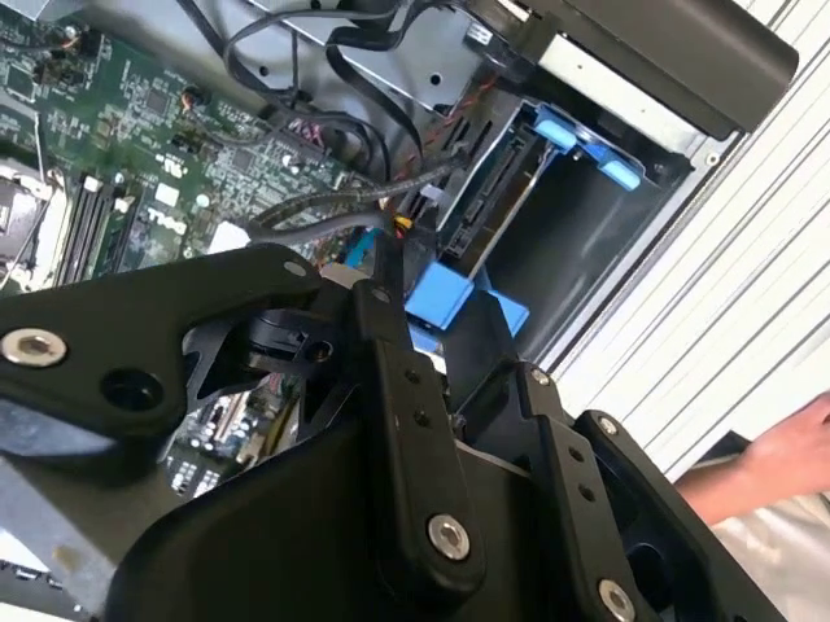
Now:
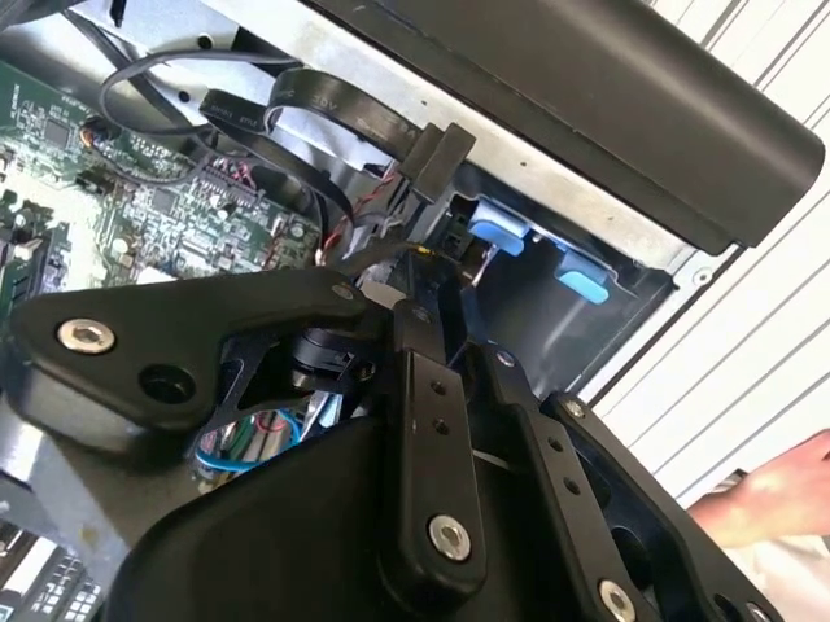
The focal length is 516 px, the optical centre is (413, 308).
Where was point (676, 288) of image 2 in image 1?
[692, 169]
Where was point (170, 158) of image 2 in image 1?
[251, 123]
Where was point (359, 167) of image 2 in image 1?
[430, 108]
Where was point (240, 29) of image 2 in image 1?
out of view
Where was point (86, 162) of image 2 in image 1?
[179, 127]
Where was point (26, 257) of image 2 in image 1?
[124, 210]
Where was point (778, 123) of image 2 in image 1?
[764, 37]
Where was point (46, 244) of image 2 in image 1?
[137, 202]
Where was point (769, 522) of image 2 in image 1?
[776, 486]
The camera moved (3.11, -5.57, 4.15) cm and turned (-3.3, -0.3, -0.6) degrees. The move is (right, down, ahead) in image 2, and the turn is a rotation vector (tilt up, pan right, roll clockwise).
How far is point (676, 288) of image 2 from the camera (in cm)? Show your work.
Same point in image 1: (692, 169)
Lens distortion: small
Without the rotation = (692, 169) rotated by (3.3, 0.3, 0.6) degrees = (702, 139)
Shift in y = 139 - 288 = -149 px
Pixels from centre = 139 - 308 = -169 px
Depth = (focal length * move down - pixels from centre * move ahead) / shift = (516 * (-5.57) - (-169) * 4.15) / (-149) = (-2874.12 - (-701.35)) / (-149) = -2172.77 / (-149) = 14.6 cm
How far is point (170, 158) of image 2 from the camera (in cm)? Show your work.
Same point in image 1: (251, 123)
Lens distortion: small
Without the rotation = (251, 123) rotated by (3.3, 0.3, 0.6) degrees = (252, 87)
Shift in x = 252 - 170 = 82 px
Pixels from centre = 252 - 413 = -161 px
Depth = (focal length * move right - pixels from centre * move ahead) / shift = (516 * 3.11 - (-161) * 4.15) / 82 = (1604.76 - (-668.15)) / 82 = 2272.91 / 82 = 27.7 cm
